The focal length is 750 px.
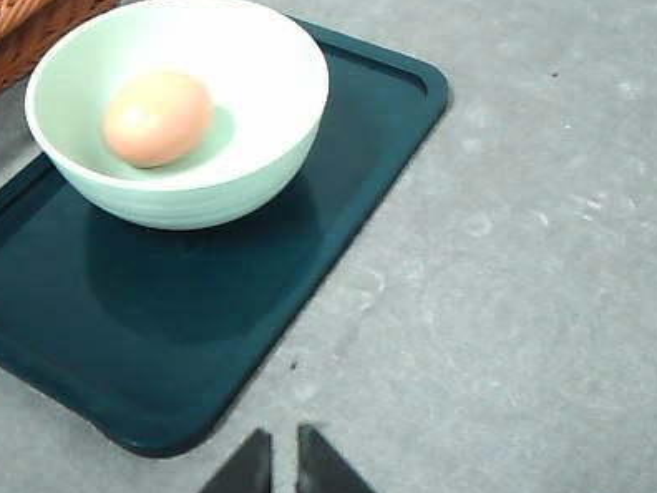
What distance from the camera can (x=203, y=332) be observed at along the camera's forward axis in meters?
0.320

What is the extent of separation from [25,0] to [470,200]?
24.4 centimetres

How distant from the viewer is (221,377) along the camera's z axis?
302mm

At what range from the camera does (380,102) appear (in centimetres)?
42.0

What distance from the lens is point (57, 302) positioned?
1.081ft

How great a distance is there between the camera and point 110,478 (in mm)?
282

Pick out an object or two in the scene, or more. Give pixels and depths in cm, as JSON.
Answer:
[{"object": "black tray", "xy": [136, 326], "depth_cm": 32.2}, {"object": "light brown egg", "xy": [156, 118], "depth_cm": 35.3}]

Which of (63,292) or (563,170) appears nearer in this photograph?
(63,292)

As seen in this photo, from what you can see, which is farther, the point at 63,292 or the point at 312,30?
the point at 312,30

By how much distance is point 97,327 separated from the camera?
32.1 centimetres

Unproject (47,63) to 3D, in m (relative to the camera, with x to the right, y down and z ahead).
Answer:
(-0.126, -0.082, 0.334)

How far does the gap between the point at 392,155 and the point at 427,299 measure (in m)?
0.086

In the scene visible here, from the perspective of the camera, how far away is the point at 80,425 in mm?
295

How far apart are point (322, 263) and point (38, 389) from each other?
0.438 feet

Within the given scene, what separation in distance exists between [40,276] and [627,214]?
0.923 ft

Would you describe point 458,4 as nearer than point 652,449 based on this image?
No

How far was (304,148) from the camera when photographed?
12.77 inches

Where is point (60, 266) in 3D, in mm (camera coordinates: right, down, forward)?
(-125, 9, 342)
